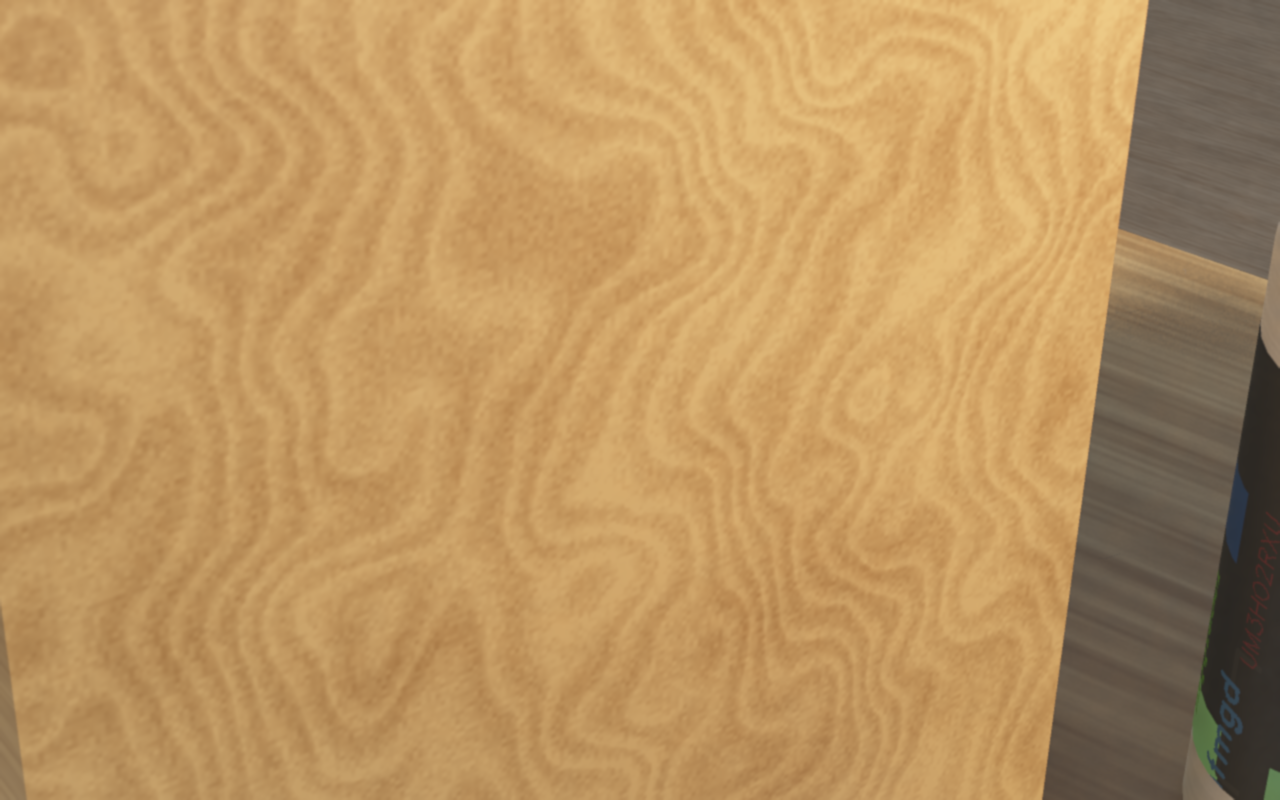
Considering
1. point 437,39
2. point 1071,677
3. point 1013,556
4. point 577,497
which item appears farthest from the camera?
point 1071,677

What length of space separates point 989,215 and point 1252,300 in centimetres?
28.3

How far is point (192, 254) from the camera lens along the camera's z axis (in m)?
0.325

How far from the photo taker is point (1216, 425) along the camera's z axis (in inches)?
24.68

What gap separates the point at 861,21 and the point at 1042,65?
39mm

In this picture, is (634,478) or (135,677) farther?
(634,478)

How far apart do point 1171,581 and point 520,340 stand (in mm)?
252

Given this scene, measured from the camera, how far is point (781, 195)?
380 mm

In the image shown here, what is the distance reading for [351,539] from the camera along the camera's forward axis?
1.188ft

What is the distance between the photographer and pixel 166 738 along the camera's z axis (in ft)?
1.179

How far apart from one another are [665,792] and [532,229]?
0.111 meters

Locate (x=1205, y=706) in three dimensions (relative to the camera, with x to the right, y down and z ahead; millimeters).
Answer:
(103, 56, 501)

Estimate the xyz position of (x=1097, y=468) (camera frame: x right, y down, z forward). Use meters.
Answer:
(0.102, 0.015, 0.611)

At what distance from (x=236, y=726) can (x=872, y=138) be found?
0.119 metres

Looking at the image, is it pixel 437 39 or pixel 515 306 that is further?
pixel 515 306

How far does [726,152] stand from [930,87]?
0.118ft

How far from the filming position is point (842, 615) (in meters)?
0.432

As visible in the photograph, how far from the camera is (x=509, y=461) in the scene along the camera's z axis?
0.373 m

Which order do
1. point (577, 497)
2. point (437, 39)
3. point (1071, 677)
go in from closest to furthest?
point (437, 39)
point (577, 497)
point (1071, 677)

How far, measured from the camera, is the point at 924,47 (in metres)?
0.383

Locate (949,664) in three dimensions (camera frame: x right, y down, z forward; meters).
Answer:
(0.051, 0.044, 0.455)

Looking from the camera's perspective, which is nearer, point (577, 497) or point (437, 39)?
point (437, 39)

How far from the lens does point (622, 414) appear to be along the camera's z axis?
382 millimetres
